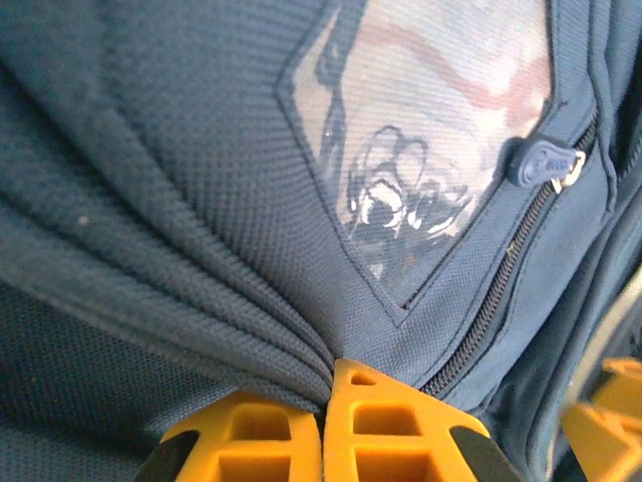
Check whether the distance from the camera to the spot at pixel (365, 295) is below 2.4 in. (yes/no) No.
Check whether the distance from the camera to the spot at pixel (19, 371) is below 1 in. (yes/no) No.
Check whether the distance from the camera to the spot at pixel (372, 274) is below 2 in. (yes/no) No.
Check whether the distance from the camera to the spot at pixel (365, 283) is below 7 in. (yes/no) Yes.
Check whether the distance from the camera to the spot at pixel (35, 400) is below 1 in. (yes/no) No.
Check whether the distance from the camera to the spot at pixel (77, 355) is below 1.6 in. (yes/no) No.
